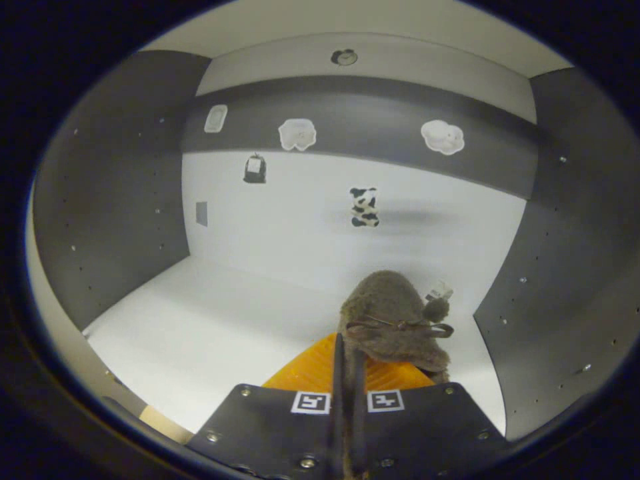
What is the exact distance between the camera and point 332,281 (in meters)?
0.28

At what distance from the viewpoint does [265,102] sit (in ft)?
0.68

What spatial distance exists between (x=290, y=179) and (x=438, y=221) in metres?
0.18

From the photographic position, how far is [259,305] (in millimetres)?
255

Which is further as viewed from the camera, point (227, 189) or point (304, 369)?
point (227, 189)

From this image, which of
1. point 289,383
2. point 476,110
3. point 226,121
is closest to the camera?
point 289,383

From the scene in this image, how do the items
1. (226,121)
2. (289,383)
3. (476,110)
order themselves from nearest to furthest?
1. (289,383)
2. (476,110)
3. (226,121)

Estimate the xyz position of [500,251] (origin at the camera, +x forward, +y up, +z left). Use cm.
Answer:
(19.8, -1.5, -22.5)

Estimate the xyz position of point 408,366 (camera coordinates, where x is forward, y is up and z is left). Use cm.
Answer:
(8.9, -7.8, -4.5)

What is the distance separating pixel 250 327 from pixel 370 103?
0.31 metres

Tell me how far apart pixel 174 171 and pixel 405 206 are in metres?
0.34

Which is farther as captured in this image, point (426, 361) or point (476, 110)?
point (476, 110)

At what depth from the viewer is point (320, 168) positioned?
227mm

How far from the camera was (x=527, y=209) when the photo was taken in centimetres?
16.2

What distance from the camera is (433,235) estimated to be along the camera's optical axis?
219 millimetres

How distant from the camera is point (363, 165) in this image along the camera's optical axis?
0.21 meters

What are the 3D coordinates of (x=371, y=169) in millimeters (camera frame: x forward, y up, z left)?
(212, 87, -53)

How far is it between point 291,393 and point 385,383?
0.04 m

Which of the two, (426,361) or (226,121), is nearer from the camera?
(426,361)

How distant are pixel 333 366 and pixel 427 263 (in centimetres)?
19.3

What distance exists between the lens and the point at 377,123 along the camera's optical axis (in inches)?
7.43

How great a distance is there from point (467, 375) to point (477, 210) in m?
0.22

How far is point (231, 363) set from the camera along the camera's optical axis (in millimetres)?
164
